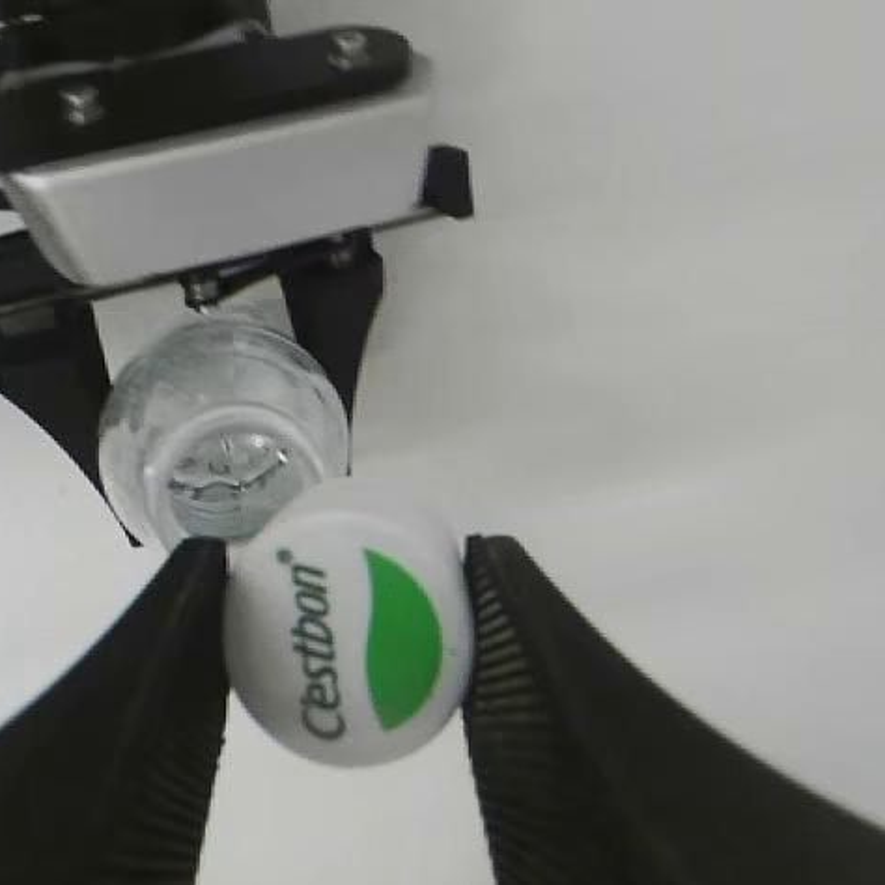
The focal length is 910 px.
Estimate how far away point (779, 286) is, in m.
0.342
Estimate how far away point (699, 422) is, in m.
0.344
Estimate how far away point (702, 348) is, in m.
0.341
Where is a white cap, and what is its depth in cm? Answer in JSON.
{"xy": [346, 646], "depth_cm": 10.2}
